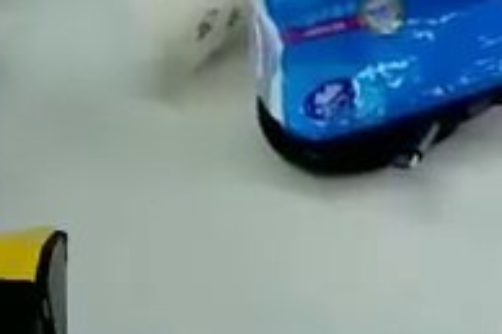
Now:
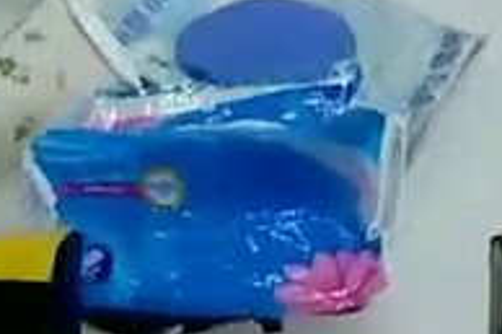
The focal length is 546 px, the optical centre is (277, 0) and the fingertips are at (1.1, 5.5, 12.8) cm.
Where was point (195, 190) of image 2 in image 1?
[410, 6]
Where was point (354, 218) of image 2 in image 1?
out of view
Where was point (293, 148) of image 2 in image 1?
out of view
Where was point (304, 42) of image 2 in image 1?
out of view
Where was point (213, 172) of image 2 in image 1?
out of view
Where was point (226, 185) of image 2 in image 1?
out of view
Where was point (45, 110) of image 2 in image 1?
[227, 0]
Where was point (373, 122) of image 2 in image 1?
out of view
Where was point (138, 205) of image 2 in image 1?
[360, 36]
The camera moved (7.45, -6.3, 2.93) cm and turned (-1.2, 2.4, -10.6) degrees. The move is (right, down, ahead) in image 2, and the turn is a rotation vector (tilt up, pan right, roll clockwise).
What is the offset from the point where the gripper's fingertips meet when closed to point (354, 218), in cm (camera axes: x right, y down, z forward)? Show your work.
Same point in image 1: out of view, so can't triangulate
Depth by eye: about 17.3 cm
Right of the camera: about 2.6 cm
Down from the camera: about 7.4 cm
Offset = (right, down, depth) - fingertips = (2.6, 7.4, 17.3) - (1.1, 5.5, 12.8) = (1.5, 1.9, 4.5) cm
Between the fingers? no
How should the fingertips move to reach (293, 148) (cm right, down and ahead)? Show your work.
Same point in image 1: out of view, so can't triangulate
Depth by eye: about 18.2 cm
Right of the camera: about 0.6 cm
Down from the camera: about 5.1 cm
Offset = (right, down, depth) - fingertips = (0.6, 5.1, 18.2) - (1.1, 5.5, 12.8) = (-0.5, -0.4, 5.4) cm
Between the fingers? no
